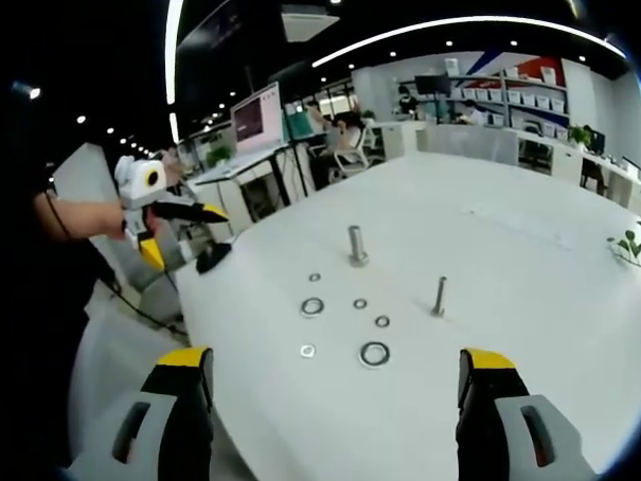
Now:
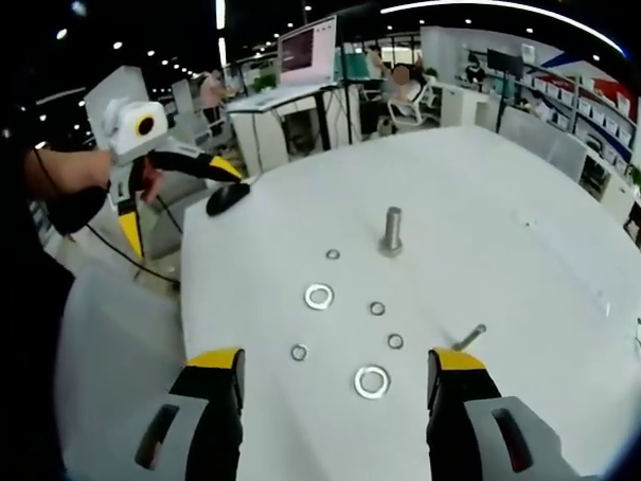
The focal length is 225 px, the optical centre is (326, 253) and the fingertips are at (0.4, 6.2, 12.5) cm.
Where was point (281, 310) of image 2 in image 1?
[283, 325]
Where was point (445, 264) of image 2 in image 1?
[407, 259]
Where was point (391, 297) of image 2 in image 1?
[370, 292]
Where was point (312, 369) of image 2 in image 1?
[321, 360]
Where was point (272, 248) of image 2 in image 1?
[263, 284]
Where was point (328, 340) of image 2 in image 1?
[328, 336]
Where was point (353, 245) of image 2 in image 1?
[328, 265]
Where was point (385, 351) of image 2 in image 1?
[376, 330]
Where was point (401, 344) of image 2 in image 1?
[387, 322]
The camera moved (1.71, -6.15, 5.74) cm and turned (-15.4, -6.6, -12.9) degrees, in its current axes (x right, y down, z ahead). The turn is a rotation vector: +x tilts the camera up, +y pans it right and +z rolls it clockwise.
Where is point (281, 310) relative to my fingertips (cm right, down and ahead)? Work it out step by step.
Same point in image 1: (283, 325)
Lens distortion: small
With the camera's turn undone = (283, 325) rotated by (15.4, 6.6, 12.9) degrees = (303, 254)
Disparity in y = 254 - 310 = -56 px
Pixels from centre = 254 - 253 = 1 px
Depth = (focal length * move down - pixels from centre * move ahead) / disparity = (225 * (-6.15) - 1 * 5.74) / (-56) = (-1383.75 - 5.74) / (-56) = -1389.49 / (-56) = 24.8 cm
Right of the camera ≈ -5.1 cm
Down from the camera ≈ 6.5 cm
Offset = (right, down, depth) - fingertips = (-5.1, 6.5, 24.8) - (0.4, 6.2, 12.5) = (-5.5, 0.3, 12.3) cm
Between the fingers? no
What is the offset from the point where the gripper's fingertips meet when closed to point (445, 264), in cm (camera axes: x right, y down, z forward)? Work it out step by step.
Same point in image 1: (407, 259)
Lens distortion: small
With the camera's turn undone = (407, 259) rotated by (15.4, 6.6, 12.9) degrees = (443, 219)
Disparity in y = 219 - 264 = -45 px
Pixels from centre = 219 - 253 = -34 px
Depth = (focal length * move down - pixels from centre * move ahead) / disparity = (225 * (-6.15) - (-34) * 5.74) / (-45) = (-1383.75 - (-195.16)) / (-45) = -1188.59 / (-45) = 26.4 cm
Right of the camera ≈ 15.5 cm
Down from the camera ≈ 1.4 cm
Offset = (right, down, depth) - fingertips = (15.5, 1.4, 26.4) - (0.4, 6.2, 12.5) = (15.1, -4.8, 13.9) cm
Between the fingers? no
